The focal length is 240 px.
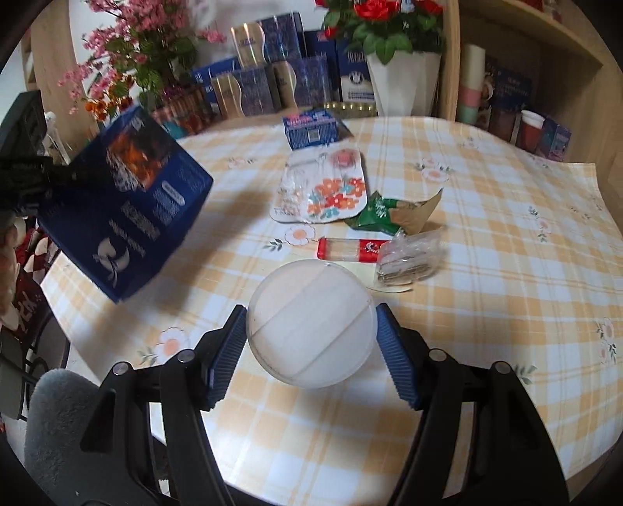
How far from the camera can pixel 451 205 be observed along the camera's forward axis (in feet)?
0.809

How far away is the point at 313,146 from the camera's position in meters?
0.379

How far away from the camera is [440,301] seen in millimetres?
174

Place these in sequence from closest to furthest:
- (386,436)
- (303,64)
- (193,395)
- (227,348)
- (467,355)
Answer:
(193,395)
(227,348)
(386,436)
(467,355)
(303,64)

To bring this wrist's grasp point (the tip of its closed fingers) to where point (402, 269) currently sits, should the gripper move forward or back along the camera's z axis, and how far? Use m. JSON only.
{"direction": "forward", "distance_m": 0.050}

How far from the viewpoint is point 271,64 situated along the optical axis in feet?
1.836

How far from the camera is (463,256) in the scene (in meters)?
0.199

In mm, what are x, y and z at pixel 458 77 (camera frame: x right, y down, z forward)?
(280, -329, 304)

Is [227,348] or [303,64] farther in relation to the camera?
[303,64]

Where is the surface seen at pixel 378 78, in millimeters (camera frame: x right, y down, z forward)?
(140, -357, 395)

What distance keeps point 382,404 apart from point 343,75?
2.576 feet

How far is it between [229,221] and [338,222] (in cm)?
12.9

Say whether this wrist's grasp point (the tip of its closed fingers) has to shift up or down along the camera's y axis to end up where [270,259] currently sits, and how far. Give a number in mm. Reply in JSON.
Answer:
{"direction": "up", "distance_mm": 27}

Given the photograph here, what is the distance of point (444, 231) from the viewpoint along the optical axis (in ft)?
0.730

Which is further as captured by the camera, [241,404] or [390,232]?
[390,232]

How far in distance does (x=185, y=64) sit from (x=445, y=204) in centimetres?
112.9

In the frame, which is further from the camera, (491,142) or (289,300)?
(491,142)

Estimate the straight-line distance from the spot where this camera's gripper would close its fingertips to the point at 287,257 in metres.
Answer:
0.103

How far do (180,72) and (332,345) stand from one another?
3.894 ft

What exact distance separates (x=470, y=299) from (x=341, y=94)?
71.4 cm

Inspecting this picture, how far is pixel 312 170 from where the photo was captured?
0.313m

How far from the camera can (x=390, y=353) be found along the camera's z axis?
8.8 centimetres

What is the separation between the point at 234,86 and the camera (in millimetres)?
603

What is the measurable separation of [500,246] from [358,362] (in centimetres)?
21.1

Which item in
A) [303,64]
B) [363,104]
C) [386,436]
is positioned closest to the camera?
[386,436]

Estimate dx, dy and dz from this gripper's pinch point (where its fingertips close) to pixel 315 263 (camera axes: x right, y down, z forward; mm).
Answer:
(1, -29, -4)

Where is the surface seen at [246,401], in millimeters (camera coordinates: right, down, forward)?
(-46, 108, 141)
